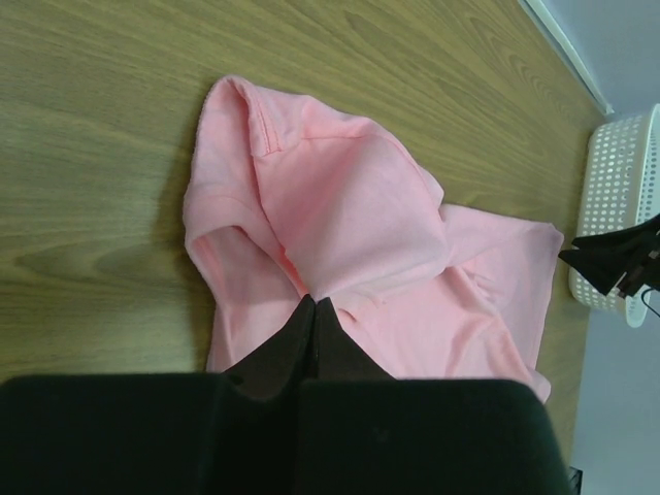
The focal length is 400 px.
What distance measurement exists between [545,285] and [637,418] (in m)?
0.415

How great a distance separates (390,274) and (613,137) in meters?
0.614

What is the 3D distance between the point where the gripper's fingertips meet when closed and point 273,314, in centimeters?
9.4

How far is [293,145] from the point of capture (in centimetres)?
23.4

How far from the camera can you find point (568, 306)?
695 millimetres

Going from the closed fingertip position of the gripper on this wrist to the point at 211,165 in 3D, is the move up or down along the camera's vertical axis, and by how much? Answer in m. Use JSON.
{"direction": "up", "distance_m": 0.060}

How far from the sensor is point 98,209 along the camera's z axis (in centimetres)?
17.4

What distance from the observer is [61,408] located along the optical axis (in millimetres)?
32

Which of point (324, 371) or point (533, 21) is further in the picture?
point (533, 21)

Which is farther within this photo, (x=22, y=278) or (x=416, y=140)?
(x=416, y=140)

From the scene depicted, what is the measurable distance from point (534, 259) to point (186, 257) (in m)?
0.484

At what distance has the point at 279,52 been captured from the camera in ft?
0.759

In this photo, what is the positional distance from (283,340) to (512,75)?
0.468 metres

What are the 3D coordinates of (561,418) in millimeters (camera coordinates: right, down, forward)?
(421, 304, 736)

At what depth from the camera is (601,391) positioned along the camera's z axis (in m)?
0.790

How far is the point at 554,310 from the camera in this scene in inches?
25.20

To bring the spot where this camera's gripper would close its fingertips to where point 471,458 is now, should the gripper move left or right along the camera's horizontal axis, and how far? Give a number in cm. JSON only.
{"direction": "right", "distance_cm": 1.6}

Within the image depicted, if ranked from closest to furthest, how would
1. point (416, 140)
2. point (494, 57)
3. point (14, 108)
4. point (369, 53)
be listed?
point (14, 108) < point (369, 53) < point (416, 140) < point (494, 57)

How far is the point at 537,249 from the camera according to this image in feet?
1.791

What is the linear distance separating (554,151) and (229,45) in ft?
1.700

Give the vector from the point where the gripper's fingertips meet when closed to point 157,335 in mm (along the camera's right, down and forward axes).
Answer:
(-81, 24, 48)

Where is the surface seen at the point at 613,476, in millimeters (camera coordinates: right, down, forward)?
(546, 436, 779)

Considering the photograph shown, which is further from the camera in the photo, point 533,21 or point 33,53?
point 533,21

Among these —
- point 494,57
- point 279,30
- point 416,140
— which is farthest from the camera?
point 494,57

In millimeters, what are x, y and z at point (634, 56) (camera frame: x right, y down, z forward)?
(461, -302, 611)

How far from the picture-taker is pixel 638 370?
75.5 centimetres

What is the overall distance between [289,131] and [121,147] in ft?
0.292
